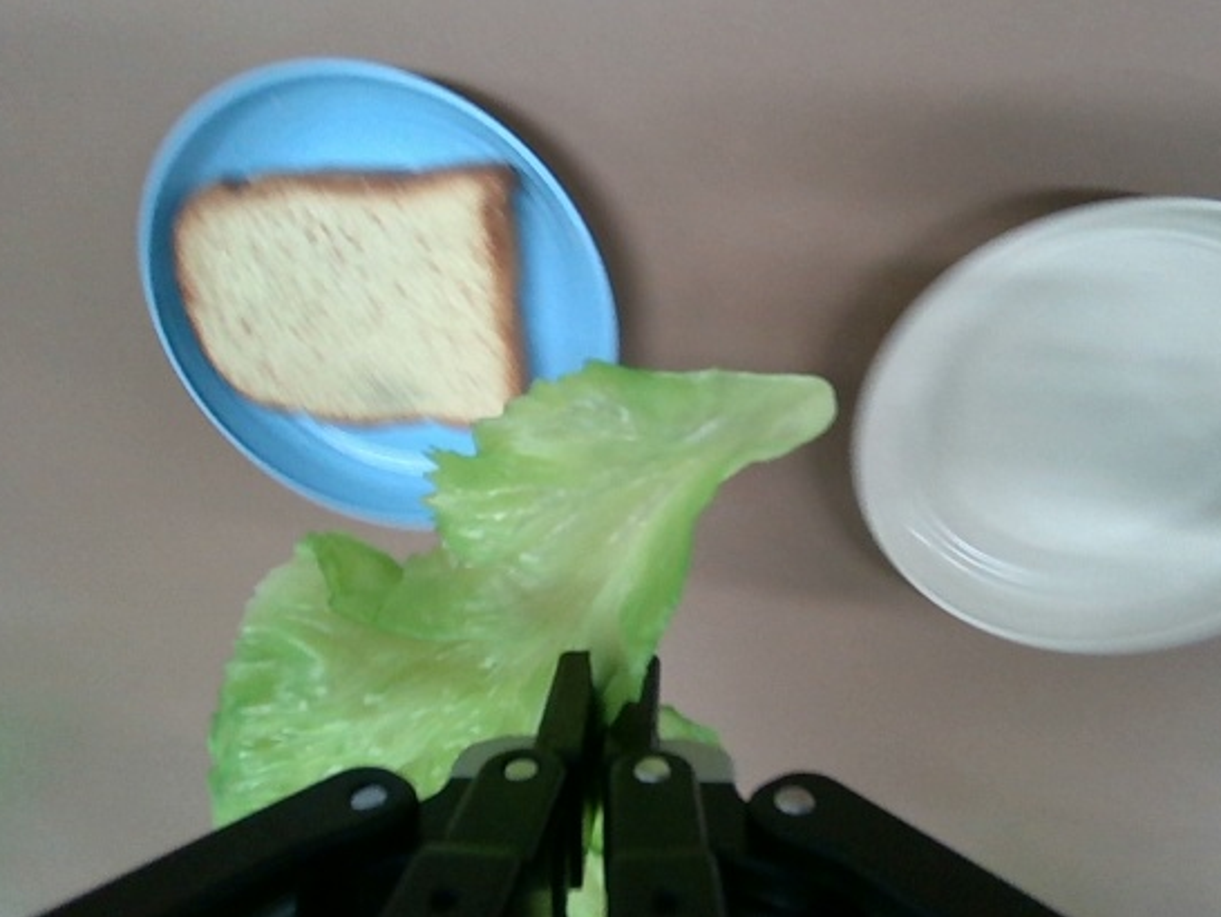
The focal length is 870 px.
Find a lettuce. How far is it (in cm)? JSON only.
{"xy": [535, 566], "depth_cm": 16.7}
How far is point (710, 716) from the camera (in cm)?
46.2
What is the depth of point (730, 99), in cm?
31.8
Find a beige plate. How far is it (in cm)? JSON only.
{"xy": [1123, 423], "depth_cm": 35.0}
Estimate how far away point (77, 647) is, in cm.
50.5
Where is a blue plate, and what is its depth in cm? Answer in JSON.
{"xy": [285, 121], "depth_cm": 32.8}
